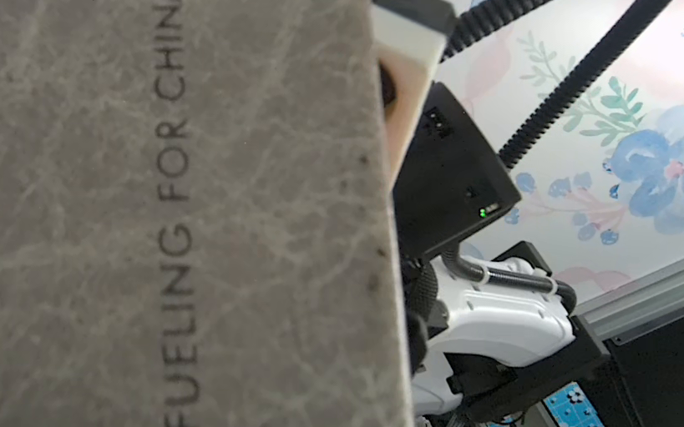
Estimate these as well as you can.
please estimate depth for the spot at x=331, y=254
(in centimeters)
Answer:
7.9
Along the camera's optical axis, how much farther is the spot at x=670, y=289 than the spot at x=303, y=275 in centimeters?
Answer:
79.5
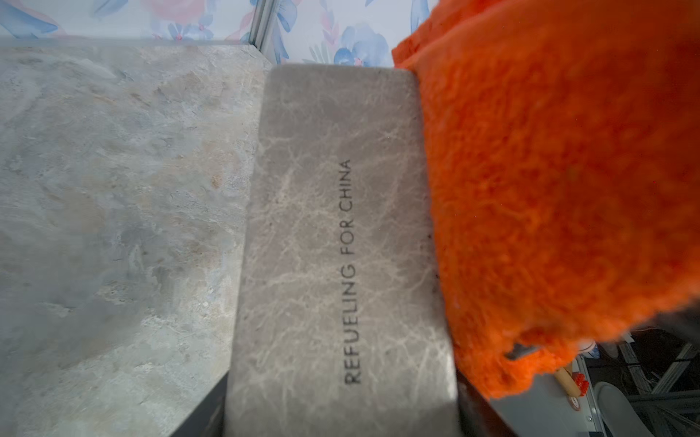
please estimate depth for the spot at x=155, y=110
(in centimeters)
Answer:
39.1
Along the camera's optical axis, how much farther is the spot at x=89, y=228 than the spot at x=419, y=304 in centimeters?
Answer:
19.8
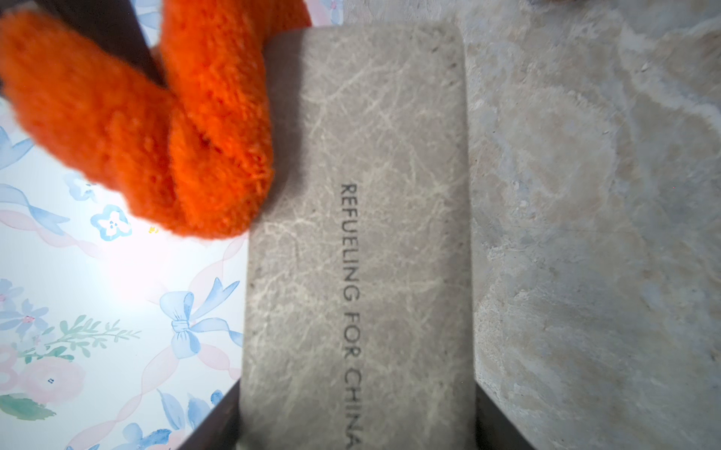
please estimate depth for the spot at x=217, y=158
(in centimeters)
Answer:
6.6
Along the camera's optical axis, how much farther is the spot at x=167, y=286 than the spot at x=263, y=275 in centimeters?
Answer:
45.2
